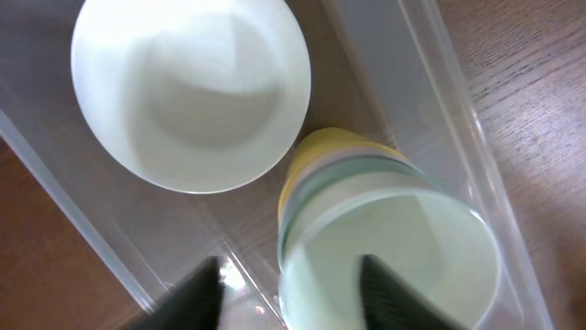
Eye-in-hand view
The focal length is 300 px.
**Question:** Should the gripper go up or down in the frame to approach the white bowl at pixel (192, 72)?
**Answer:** up

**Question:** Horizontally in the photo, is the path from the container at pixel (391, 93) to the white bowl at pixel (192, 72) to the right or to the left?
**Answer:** left

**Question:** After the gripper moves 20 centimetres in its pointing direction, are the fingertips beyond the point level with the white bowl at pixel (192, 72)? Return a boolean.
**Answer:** true

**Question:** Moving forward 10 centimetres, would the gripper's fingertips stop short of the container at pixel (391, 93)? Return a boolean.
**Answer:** true

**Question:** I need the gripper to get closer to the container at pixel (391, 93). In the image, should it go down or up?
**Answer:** up

